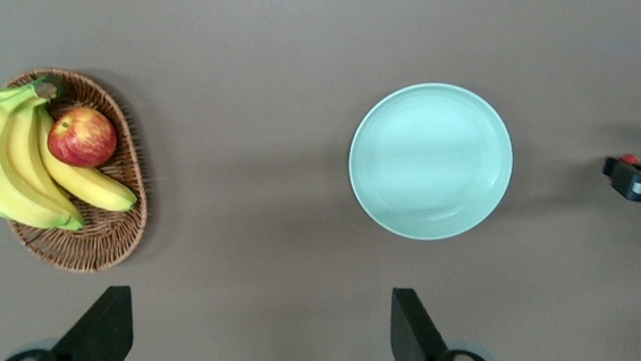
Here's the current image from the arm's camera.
The red apple located at 81,137, left of the hand or right of it?
Answer:
Left.
left or right of the gripper, the plate located at 431,159?
Answer:
Right.
Quick check: fingertips to the plate located at 431,159, along the approach axis, how far?
Answer:
394 mm.
Along the gripper's pointing direction, would the red apple located at 81,137 lie beyond a 200 mm advance? (yes/no)
Answer:
Yes.
